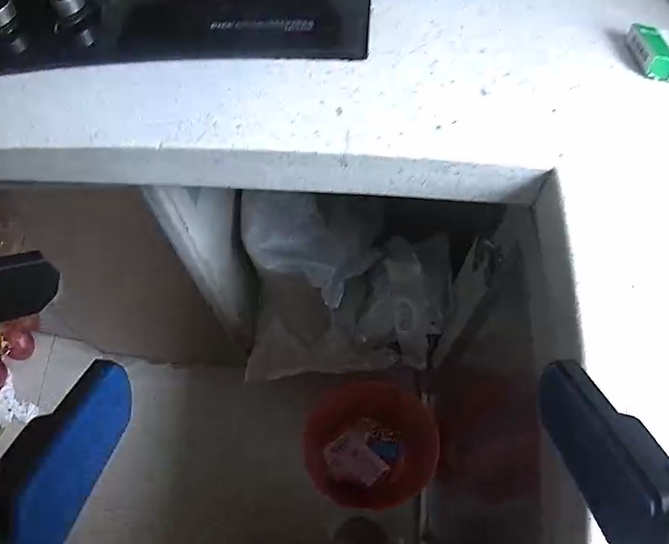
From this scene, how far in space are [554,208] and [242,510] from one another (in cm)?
87.1

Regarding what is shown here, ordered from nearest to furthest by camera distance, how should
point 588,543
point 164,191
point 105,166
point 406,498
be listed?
point 588,543 < point 105,166 < point 164,191 < point 406,498

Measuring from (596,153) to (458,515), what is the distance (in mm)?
498

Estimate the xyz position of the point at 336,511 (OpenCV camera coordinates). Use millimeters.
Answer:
(3, 487, 902)

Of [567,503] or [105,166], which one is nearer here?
[567,503]

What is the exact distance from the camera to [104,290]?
2.264 ft

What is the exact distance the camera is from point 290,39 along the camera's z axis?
0.36m

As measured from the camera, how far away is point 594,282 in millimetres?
269

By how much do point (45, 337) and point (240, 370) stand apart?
20.02 inches

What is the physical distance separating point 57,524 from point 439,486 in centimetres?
75.6

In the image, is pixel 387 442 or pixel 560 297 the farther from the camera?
pixel 387 442

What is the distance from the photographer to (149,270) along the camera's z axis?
598 millimetres

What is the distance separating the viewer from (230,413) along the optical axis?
993mm

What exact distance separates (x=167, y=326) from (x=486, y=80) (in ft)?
2.17

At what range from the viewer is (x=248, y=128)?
33.2 centimetres

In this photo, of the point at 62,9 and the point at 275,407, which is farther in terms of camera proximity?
the point at 275,407

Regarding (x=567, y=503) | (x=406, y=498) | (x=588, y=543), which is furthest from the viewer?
(x=406, y=498)

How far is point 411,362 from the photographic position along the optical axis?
0.88m

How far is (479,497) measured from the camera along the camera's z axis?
0.50 metres

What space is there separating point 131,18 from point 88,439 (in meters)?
0.44

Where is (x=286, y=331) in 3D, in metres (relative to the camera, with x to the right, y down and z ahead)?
(-0.092, 0.115, 0.931)

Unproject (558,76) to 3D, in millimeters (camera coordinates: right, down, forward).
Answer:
(188, -159, 350)

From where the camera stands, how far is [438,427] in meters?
0.75
